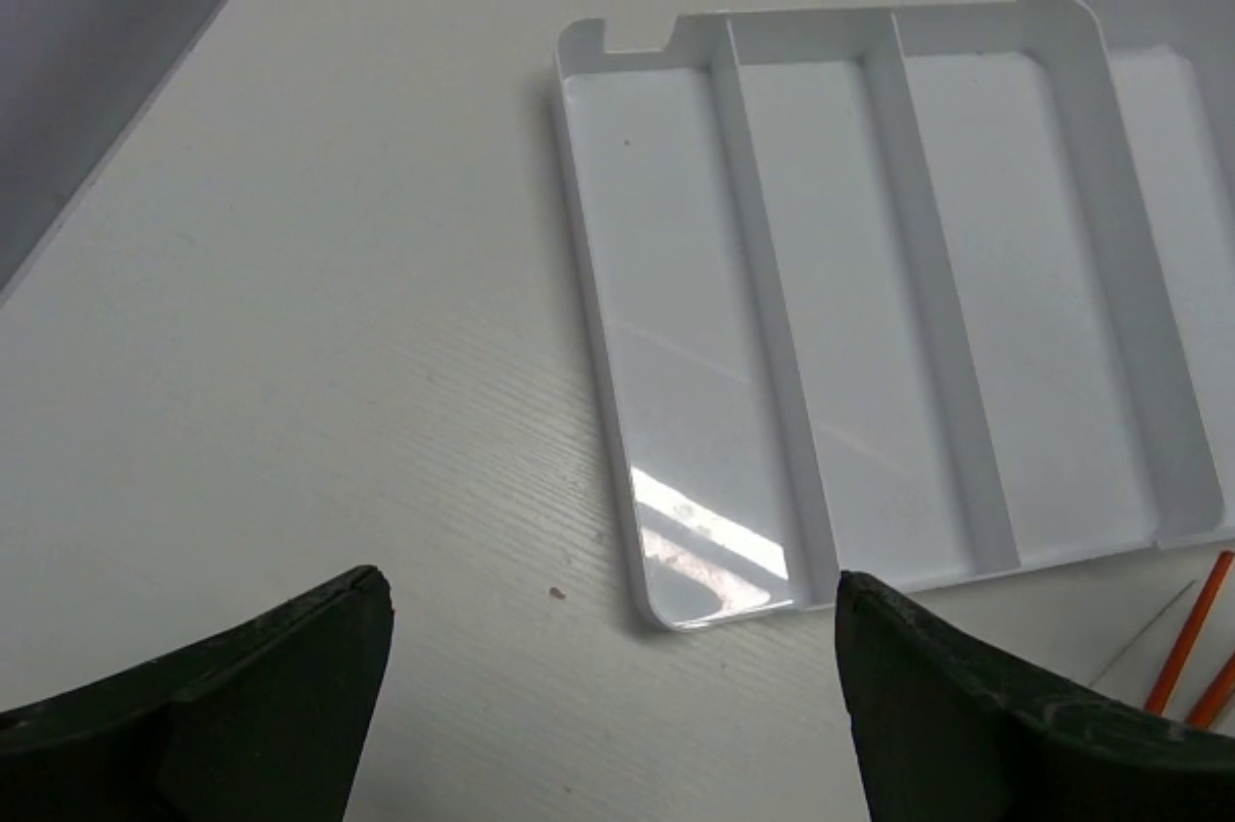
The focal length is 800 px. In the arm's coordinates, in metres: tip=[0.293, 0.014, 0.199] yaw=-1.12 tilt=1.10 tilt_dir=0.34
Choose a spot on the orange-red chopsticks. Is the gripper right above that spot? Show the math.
Orange-red chopsticks: pixel (1191, 633)
Where the gripper would land: (534, 627)
Offset right in the image ≈ 0.312 m
Offset up in the image ≈ 0.000 m
Image right, in the arm's axes = (cos(yaw), sin(yaw)) = (cos(-1.12), sin(-1.12)) = (0.436, -0.900)
Image up, in the arm's axes = (-sin(yaw), cos(yaw)) = (0.900, 0.436)
Move = offset right × image right + offset up × image up = 0.312 × (0.436, -0.900) + 0.000 × (0.900, 0.436) = (0.136, -0.281) m
New position = tip + move = (0.293, 0.014) + (0.136, -0.281) = (0.429, -0.267) m
Length of the move = √(0.136² + (-0.281)²) = 0.312 m
Lined up (within 0.02 m)? 0.312 ≥ 0.02, so no
